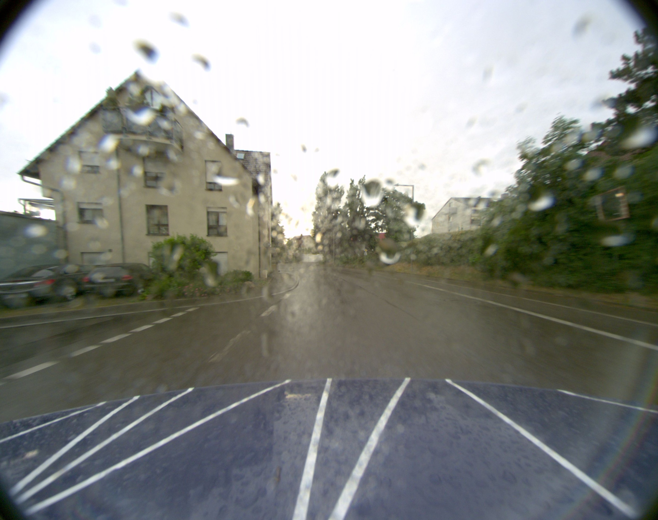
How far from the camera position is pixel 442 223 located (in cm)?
5144

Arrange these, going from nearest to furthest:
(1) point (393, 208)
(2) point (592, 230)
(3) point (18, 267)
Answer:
(2) point (592, 230), (3) point (18, 267), (1) point (393, 208)

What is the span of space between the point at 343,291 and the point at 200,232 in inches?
368

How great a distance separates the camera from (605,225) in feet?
23.8

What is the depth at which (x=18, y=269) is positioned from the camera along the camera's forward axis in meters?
10.1

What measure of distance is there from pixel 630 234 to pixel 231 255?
656 inches

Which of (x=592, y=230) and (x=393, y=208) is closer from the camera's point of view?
(x=592, y=230)

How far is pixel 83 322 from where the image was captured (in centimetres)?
715

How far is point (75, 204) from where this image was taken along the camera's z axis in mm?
12633

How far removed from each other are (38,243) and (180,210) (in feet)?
20.4

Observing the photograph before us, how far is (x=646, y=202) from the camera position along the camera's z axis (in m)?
6.00

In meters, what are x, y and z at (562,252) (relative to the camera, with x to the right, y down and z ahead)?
(8.31, -0.35, 8.26)

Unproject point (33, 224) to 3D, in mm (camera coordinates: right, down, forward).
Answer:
(-14067, -1792, 10958)

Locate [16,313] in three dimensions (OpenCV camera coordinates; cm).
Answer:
(-1102, 178, 812)

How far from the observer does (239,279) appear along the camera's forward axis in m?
11.4

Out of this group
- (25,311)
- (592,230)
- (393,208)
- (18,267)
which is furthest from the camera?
(393,208)

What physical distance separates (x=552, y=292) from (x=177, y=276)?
49.7 feet

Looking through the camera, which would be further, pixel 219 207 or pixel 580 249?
pixel 219 207

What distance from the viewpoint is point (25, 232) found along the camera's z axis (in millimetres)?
10519

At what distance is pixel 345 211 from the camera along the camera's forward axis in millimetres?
46724

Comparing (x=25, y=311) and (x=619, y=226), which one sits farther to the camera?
(x=25, y=311)

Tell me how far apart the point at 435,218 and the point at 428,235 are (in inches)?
1480

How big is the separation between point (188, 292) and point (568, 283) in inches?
562
